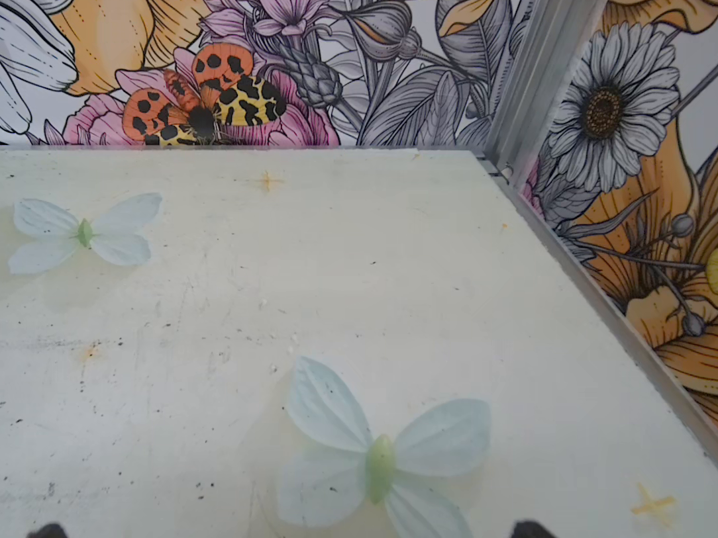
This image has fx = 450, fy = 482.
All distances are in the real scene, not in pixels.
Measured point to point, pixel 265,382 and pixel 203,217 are 0.14 meters apart.
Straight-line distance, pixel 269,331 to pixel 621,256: 0.30 meters.
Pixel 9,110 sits 0.36 meters from the camera.
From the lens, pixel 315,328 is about 0.26 meters away.
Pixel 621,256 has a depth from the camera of 0.39 meters.
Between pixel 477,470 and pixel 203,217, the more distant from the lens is pixel 203,217.
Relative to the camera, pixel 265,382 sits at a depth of 0.23 meters.
